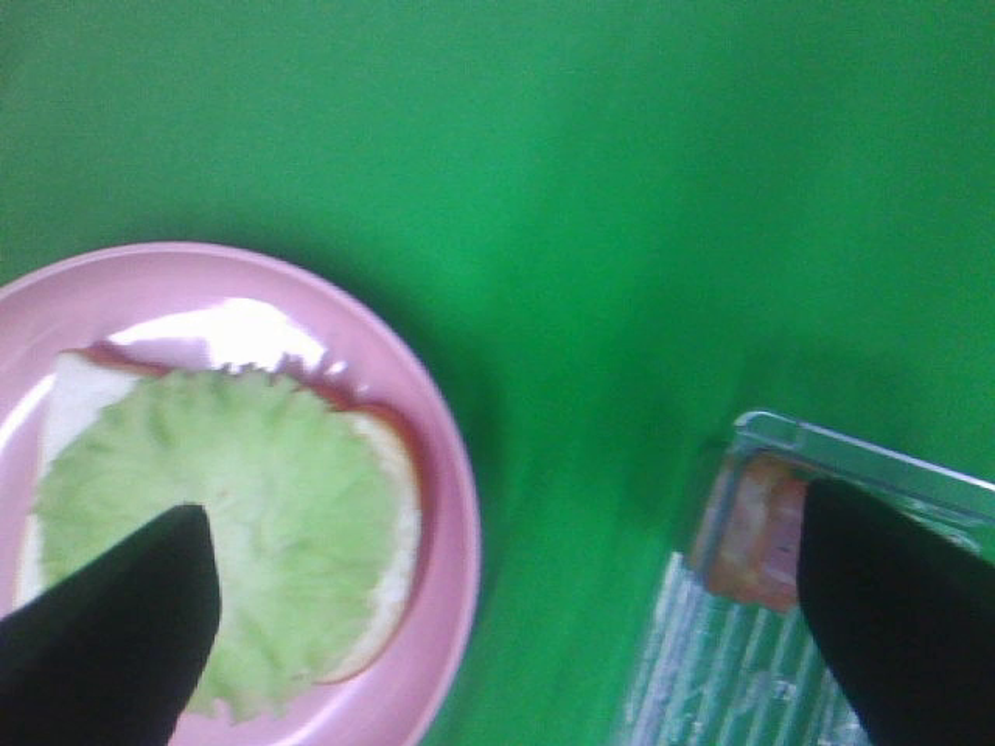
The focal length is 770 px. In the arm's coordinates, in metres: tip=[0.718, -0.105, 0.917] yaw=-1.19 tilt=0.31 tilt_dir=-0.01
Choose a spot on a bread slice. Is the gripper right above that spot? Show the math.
Bread slice: at (90, 379)
Going straight down, the gripper lands at: (436, 404)
Gap right in the image ≈ -0.113 m
Gap up in the image ≈ 0.008 m
Image right, in the arm's axes = (cos(yaw), sin(yaw)) = (cos(-1.19), sin(-1.19)) = (0.372, -0.928)
Image up, in the arm's axes = (-sin(yaw), cos(yaw)) = (0.928, 0.372)
Move = gap right * image right + gap up * image up = -0.113 * (0.372, -0.928) + 0.008 * (0.928, 0.372) = (-0.035, 0.108) m
Goal = tip + move = (0.718, -0.105) + (-0.035, 0.108) = (0.683, 0.003) m
Distance to move = sqrt((-0.035)^2 + 0.108^2) = 0.114 m
Lined up (within 0.02 m)? 0.114 >= 0.02, so no
